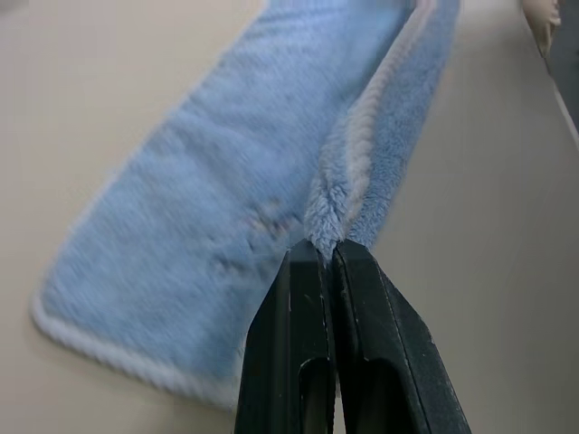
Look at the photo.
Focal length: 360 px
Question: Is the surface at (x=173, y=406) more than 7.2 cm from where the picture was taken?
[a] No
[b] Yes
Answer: [b] Yes

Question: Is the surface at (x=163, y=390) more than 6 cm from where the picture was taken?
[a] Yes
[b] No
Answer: [a] Yes

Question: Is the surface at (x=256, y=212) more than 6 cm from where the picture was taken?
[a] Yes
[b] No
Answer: [a] Yes

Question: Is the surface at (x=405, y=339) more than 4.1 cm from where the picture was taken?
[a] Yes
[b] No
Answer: [a] Yes

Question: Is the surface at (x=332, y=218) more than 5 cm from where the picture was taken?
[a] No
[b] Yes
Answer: [b] Yes

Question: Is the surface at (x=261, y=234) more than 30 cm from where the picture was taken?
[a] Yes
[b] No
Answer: [b] No

